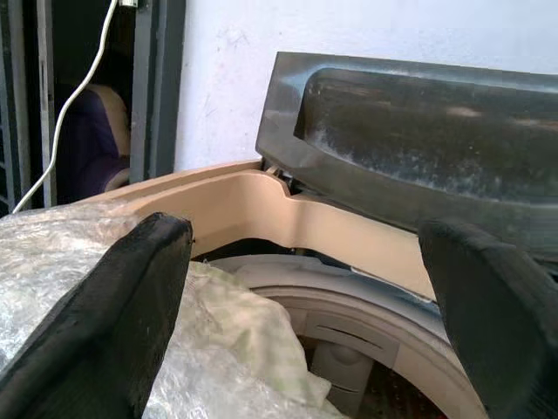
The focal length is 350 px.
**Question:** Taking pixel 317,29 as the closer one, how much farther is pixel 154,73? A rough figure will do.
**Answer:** 210 mm, approximately.

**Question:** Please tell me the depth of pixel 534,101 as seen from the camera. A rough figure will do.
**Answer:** Maybe 336 mm.

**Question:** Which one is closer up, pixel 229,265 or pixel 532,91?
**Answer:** Pixel 532,91 is closer.

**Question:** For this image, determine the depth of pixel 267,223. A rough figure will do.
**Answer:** 479 mm, roughly.

